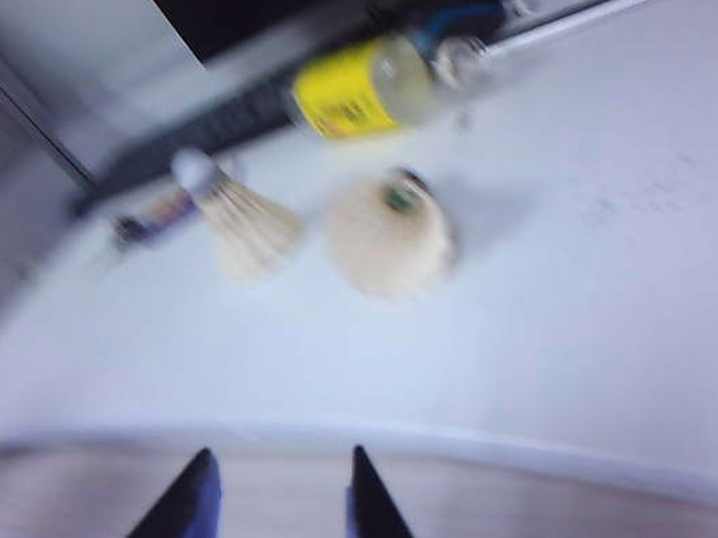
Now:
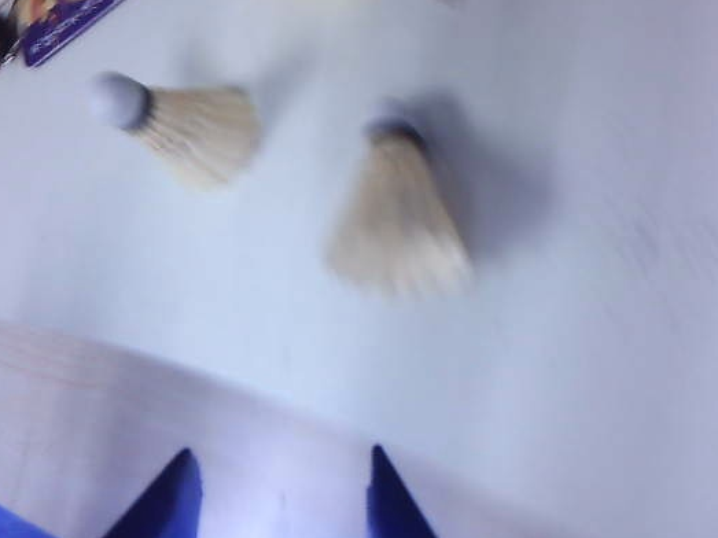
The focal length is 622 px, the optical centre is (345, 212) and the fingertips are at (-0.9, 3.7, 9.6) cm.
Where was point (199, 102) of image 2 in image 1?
[258, 198]
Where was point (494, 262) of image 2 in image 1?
[480, 256]
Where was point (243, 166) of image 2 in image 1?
[284, 255]
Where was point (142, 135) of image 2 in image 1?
[211, 203]
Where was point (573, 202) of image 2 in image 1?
[546, 203]
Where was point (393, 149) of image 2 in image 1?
[401, 183]
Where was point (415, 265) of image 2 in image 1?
[412, 264]
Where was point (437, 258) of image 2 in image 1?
[429, 254]
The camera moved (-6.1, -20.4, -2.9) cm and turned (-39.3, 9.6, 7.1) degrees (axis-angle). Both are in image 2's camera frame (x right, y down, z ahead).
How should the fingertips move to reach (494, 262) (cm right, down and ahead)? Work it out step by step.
Same point in image 1: (480, 256)
Lens distortion: small
With the camera's turn undone = (480, 256) rotated by (39.3, -9.6, -7.1) degrees = (362, -238)
Parallax in y = -238 - 262 = -500 px
Pixels from centre = -238 - 212 = -450 px
Depth = (focal length × move down - pixels from centre × move ahead) / parallax = (622 × (-20.4) - (-450) × (-2.9)) / (-500) = (-12688.8 - 1305) / (-500) = -13993.8 / (-500) = 28.0 cm
Right of the camera = (x - centre x) × depth / focal length = (494 - 345) × 28.0 / 622 = 6.7 cm
Down from the camera = (y - centre y) × depth / focal length = (262 - 212) × 28.0 / 622 = 2.3 cm
Offset = (right, down, depth) - fingertips = (6.7, 2.3, 28.0) - (-0.9, 3.7, 9.6) = (7.6, -1.4, 18.4) cm
Between the fingers? no
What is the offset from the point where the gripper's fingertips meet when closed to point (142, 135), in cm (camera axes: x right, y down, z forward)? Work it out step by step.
Same point in image 1: (211, 203)
Lens distortion: small
With the camera's turn undone = (211, 203) rotated by (39.3, -9.6, -7.1) degrees = (-2, -295)
Parallax in y = -295 - 135 = -430 px
Pixels from centre = -295 - 212 = -507 px
Depth = (focal length × move down - pixels from centre × move ahead) / parallax = (622 × (-20.4) - (-507) × (-2.9)) / (-430) = (-12688.8 - 1470.3) / (-430) = -14159.1 / (-430) = 32.9 cm
Right of the camera = (x - centre x) × depth / focal length = (142 - 345) × 32.9 / 622 = -10.7 cm
Down from the camera = (y - centre y) × depth / focal length = (135 - 212) × 32.9 / 622 = -4.1 cm
Offset = (right, down, depth) - fingertips = (-10.7, -4.1, 32.9) - (-0.9, 3.7, 9.6) = (-9.8, -7.8, 23.3) cm
Between the fingers? no
